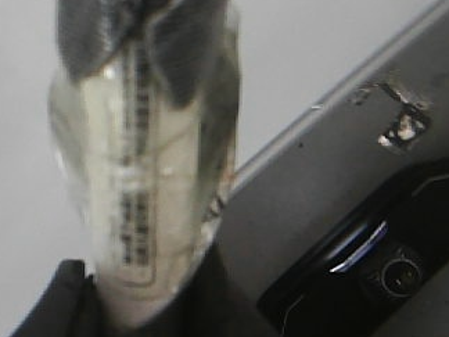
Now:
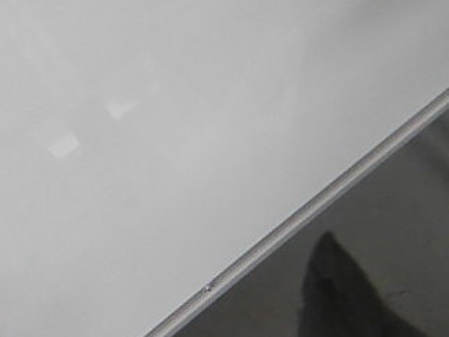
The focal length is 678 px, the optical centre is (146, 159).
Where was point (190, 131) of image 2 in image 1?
out of view
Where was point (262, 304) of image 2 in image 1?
hidden
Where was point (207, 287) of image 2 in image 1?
[315, 105]
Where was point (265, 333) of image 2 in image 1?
hidden
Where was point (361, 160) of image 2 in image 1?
out of view
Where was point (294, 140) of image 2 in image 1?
out of view
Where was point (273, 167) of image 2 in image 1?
out of view
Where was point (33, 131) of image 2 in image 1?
out of view
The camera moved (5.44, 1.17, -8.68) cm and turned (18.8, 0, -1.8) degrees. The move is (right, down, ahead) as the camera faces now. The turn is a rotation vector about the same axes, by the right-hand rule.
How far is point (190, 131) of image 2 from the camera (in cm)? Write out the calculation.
Match in image 1: out of view, so can't triangulate
Depth by eye ~ 39.1 cm
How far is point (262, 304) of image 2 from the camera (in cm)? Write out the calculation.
Match in image 1: hidden, so can't triangulate
Depth by eye ~ 117.2 cm
